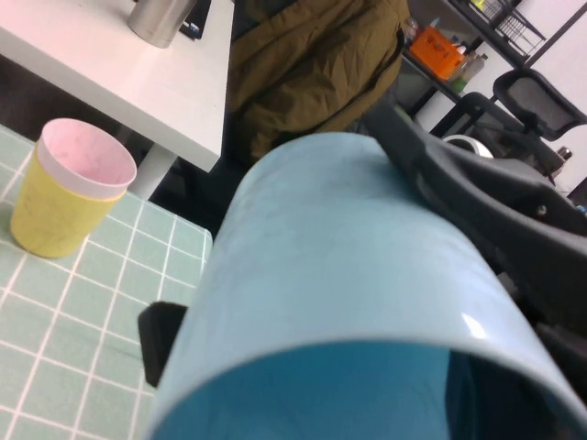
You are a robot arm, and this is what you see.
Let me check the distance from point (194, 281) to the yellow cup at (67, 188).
190mm.

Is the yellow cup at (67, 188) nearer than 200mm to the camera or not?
Nope.

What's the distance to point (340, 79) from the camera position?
1596mm.

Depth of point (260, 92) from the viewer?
1644mm.

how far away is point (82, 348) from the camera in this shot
431mm.

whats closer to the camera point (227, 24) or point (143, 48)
Point (143, 48).

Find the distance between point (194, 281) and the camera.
575mm.

